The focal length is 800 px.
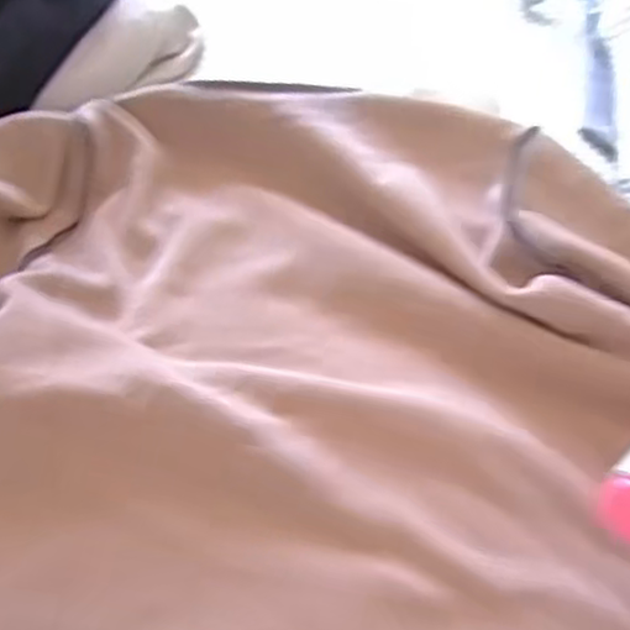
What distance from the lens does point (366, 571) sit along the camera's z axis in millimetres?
428

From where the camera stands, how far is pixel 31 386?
1.454 ft

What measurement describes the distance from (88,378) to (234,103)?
0.286m

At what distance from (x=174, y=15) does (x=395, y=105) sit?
24.1 cm

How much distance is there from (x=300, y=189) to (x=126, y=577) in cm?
32.5

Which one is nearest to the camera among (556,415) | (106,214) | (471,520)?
(471,520)

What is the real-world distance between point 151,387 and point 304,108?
28.4 cm

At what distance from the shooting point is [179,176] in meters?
0.627

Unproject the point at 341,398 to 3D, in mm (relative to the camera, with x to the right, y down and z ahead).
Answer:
(16, 55, 501)

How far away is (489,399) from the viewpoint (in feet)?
1.716

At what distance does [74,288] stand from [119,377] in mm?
105

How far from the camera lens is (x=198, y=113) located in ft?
2.131

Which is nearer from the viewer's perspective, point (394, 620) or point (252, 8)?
point (394, 620)

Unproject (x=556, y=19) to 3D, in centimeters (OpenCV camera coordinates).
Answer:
(23.0, -27.5, 85.1)

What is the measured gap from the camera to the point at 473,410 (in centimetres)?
51.3

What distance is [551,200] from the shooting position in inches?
23.98

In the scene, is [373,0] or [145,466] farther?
[373,0]

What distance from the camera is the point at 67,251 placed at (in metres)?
0.581

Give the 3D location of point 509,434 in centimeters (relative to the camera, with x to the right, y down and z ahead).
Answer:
(12.0, 7.7, 49.8)

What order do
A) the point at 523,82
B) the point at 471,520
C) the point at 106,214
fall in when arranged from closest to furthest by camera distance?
the point at 471,520
the point at 106,214
the point at 523,82

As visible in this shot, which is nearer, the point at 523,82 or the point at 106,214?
the point at 106,214

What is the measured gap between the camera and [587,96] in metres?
0.756

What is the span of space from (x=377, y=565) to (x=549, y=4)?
2.115 feet
